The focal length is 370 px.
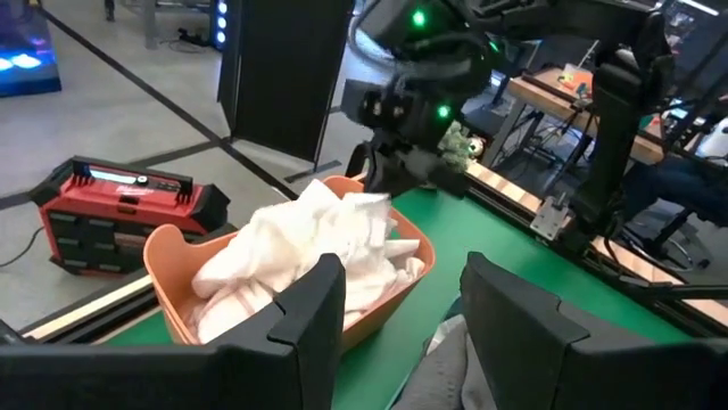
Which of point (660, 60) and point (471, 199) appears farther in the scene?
point (471, 199)

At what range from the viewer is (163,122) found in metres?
2.27

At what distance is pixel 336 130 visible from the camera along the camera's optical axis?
2839 millimetres

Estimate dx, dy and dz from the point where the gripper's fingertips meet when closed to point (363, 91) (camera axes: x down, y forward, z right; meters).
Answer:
(-0.124, 0.221, -0.014)

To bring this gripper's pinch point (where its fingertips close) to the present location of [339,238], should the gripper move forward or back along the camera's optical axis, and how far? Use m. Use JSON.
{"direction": "forward", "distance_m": 0.269}

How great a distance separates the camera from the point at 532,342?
0.220 feet

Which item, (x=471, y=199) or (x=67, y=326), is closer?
(x=67, y=326)

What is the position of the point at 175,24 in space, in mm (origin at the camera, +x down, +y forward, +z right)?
(-1704, 3381, -1779)

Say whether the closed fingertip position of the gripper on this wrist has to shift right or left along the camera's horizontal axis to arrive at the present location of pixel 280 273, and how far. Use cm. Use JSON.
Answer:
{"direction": "left", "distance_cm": 9.6}

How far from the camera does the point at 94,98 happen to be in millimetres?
2264

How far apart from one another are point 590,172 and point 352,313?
0.50 meters

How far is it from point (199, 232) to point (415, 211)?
0.82 m

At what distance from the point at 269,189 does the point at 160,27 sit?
7.954ft

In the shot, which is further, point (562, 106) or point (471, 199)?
point (562, 106)

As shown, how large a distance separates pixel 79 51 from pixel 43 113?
95.3cm

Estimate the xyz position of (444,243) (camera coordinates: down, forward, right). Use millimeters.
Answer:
(61, 652, 135)

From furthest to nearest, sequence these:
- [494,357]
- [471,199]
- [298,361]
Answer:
[471,199], [494,357], [298,361]

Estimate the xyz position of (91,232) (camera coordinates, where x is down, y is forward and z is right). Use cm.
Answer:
(7.9, 117.4, -88.9)

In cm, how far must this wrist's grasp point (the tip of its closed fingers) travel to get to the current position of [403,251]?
30.3

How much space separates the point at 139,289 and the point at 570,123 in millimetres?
2041

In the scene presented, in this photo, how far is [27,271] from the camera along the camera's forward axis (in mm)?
1268

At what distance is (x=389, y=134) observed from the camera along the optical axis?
1.197 ft

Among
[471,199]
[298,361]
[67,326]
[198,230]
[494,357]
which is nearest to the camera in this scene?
[298,361]

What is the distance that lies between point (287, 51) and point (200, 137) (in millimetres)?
771

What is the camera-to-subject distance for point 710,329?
2.148 feet

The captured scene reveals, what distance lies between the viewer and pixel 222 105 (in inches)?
101.84

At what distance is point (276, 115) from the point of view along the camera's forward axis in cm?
222.5
